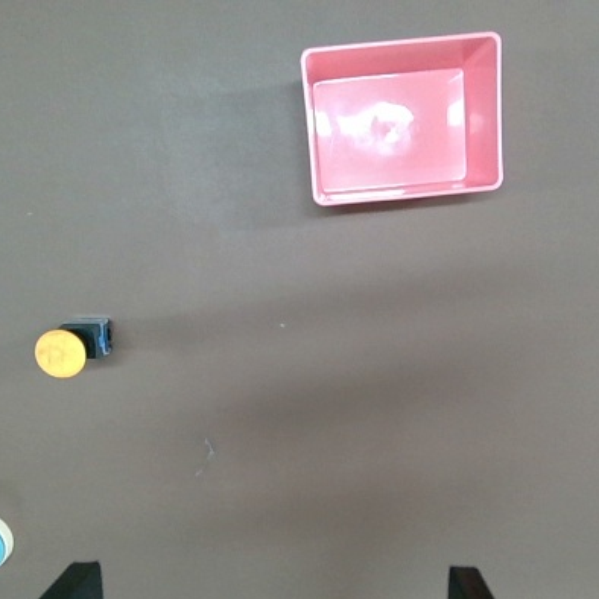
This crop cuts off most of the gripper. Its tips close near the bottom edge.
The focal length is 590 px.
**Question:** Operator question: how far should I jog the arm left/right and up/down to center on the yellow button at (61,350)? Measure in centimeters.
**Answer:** Left 19.0 cm, up 3.8 cm

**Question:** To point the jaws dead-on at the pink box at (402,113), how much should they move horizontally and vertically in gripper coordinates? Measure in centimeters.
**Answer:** Right 8.3 cm, up 23.3 cm

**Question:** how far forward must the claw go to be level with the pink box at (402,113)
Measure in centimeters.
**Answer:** ~35.7 cm

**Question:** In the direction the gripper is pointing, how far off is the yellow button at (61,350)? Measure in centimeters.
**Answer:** ~30.6 cm

